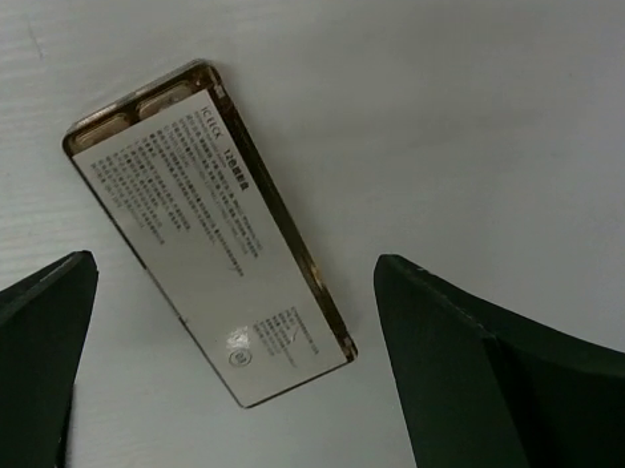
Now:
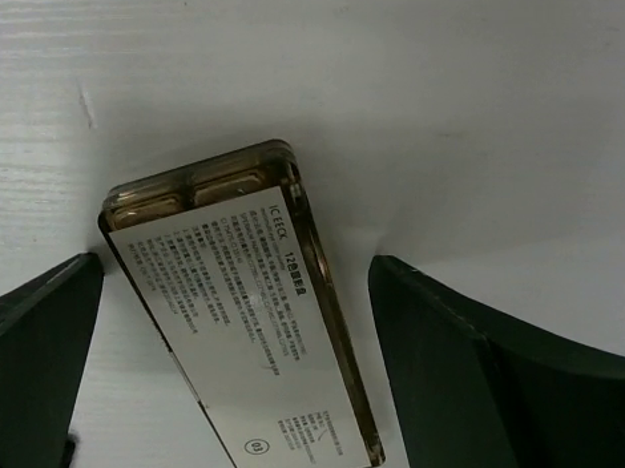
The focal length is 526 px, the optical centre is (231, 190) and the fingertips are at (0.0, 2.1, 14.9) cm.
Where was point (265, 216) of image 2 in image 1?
[199, 118]
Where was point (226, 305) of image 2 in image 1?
[184, 210]
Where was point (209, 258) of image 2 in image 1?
[161, 166]
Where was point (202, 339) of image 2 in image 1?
[170, 249]
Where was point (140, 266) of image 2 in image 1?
[104, 184]
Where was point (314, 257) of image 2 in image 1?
[248, 150]
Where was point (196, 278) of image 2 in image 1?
[153, 188]
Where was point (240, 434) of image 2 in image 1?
[222, 346]
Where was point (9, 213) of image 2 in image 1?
out of view
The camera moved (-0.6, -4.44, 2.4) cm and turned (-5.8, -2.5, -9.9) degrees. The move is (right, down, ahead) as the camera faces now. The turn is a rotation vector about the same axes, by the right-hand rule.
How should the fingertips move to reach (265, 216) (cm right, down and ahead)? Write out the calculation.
Same point in image 1: (199, 118)
Lens distortion: small
With the camera's turn undone = (199, 118) rotated by (5.8, 2.5, 9.9) degrees = (239, 61)
Disparity in y = 61 − 216 = -155 px
Pixels from centre = 61 − 190 = -129 px
Depth = (focal length × move down − pixels from centre × move ahead) / disparity = (526 × (-4.44) − (-129) × 2.4) / (-155) = (-2335.44 − (-309.6)) / (-155) = -2025.84 / (-155) = 13.1 cm
Right of the camera = (x − centre x) × depth / focal length = (265 − 231) × 13.1 / 526 = 0.8 cm
Down from the camera = (y − centre y) × depth / focal length = (216 − 190) × 13.1 / 526 = 0.6 cm
Offset = (right, down, depth) − fingertips = (0.8, 0.6, 13.1) − (0.0, 2.1, 14.9) = (0.8, -1.5, -1.8) cm
Between the fingers? no
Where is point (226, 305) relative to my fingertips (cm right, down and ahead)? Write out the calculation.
Same point in image 1: (184, 210)
Lens distortion: small
With the camera's turn undone = (184, 210) rotated by (5.8, 2.5, 9.9) degrees = (209, 151)
Disparity in y = 151 − 305 = -154 px
Pixels from centre = 151 − 190 = -39 px
Depth = (focal length × move down − pixels from centre × move ahead) / disparity = (526 × (-4.44) − (-39) × 2.4) / (-154) = (-2335.44 − (-93.6)) / (-154) = -2241.84 / (-154) = 14.6 cm
Right of the camera = (x − centre x) × depth / focal length = (226 − 231) × 14.6 / 526 = -0.1 cm
Down from the camera = (y − centre y) × depth / focal length = (305 − 190) × 14.6 / 526 = 3.2 cm
Offset = (right, down, depth) − fingertips = (-0.1, 3.2, 14.6) − (0.0, 2.1, 14.9) = (-0.1, 1.1, -0.3) cm
Between the fingers? yes
